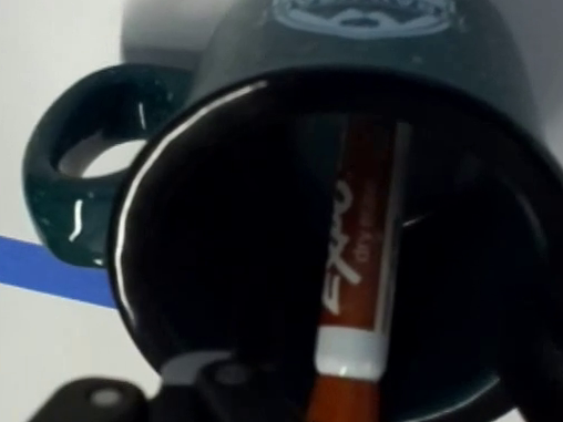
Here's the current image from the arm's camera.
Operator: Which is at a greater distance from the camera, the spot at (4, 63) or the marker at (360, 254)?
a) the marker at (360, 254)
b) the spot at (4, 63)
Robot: b
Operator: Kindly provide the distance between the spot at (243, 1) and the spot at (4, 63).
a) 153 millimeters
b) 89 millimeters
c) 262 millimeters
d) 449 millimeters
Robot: b
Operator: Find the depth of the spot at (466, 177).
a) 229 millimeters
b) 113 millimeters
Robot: a
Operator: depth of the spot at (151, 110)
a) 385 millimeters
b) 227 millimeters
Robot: b
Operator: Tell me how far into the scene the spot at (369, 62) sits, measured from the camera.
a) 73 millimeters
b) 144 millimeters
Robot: b
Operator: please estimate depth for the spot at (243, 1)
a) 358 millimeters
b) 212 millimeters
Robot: b
